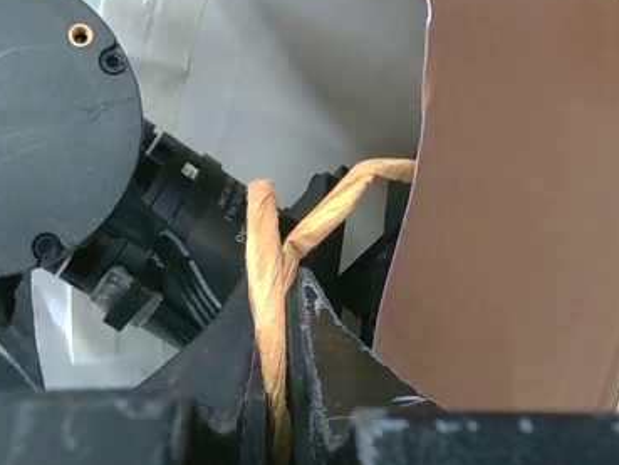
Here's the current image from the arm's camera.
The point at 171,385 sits 8.2 centimetres from the camera.
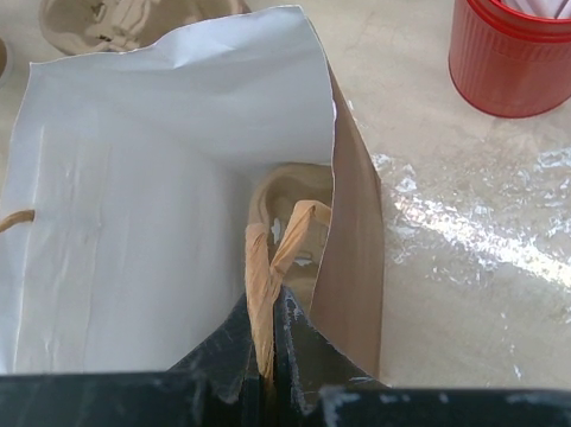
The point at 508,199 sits 37.4 centimetres from the camera.
